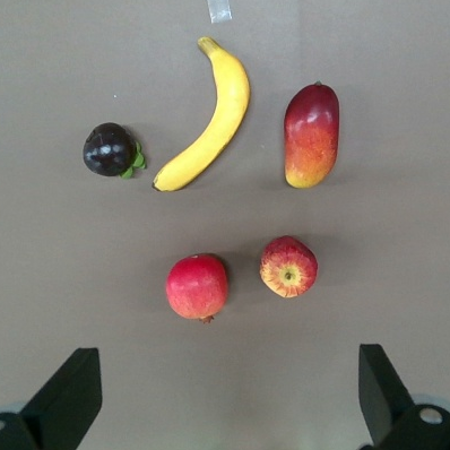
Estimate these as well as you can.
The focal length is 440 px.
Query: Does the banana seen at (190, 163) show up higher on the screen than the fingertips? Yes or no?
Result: yes
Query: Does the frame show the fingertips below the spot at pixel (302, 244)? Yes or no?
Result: yes
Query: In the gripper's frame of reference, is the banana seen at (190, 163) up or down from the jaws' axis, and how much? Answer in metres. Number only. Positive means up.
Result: 0.063
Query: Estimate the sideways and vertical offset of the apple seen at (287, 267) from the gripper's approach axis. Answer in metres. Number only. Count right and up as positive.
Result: 0.042, -0.059
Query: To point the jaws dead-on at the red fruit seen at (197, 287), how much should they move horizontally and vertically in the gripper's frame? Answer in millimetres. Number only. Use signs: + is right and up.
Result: -65, -85
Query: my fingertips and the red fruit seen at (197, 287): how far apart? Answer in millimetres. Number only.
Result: 368
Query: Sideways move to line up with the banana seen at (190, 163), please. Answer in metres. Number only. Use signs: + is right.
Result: -0.072
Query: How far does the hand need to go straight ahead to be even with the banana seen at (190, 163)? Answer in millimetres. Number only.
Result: 355
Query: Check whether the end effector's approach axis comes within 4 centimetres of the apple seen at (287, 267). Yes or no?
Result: no
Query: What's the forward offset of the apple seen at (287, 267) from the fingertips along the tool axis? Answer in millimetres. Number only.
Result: 349
